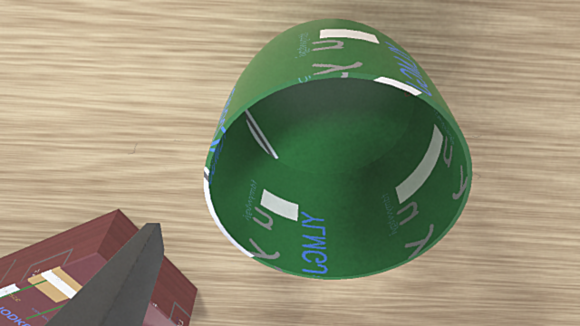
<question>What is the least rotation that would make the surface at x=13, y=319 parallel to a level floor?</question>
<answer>0 deg</answer>
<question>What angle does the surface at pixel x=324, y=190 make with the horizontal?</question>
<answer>81 deg</answer>
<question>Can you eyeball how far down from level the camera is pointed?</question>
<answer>54 deg</answer>
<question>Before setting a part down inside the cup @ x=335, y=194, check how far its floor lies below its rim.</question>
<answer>57 millimeters</answer>
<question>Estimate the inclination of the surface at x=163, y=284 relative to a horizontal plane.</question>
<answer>90 deg</answer>
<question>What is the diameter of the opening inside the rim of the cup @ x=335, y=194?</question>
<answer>82 millimeters</answer>
